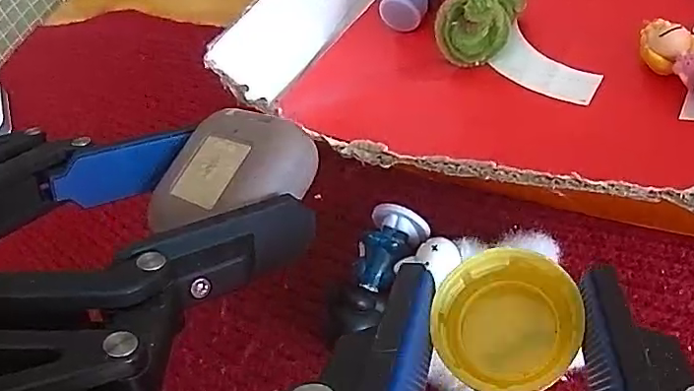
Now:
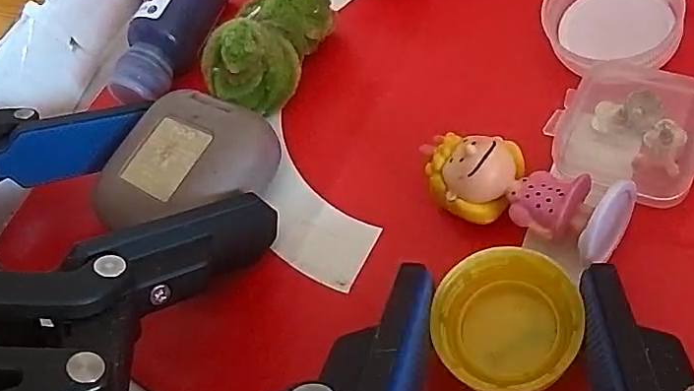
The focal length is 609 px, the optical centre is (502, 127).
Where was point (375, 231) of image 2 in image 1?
[598, 77]
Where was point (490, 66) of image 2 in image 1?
out of view
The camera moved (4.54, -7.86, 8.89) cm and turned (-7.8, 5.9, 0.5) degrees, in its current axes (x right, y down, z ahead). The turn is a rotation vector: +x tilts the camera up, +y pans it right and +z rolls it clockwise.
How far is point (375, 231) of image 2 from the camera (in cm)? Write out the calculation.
Same point in image 1: (598, 77)
Lens distortion: small
With the camera's turn undone = (598, 77) rotated by (7.8, -5.9, -0.5) degrees = (535, -8)
Parallax in y = -8 - 231 = -239 px
Pixels from centre = -8 - 127 = -135 px
Depth = (focal length · move down - pixels from centre · move ahead) / parallax = (609 · (-7.86) - (-135) · 8.89) / (-239) = (-4786.74 - (-1200.15)) / (-239) = -3586.59 / (-239) = 15.0 cm
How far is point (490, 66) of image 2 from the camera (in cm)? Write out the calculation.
Same point in image 1: out of view, so can't triangulate
Depth by eye ≈ 17.4 cm
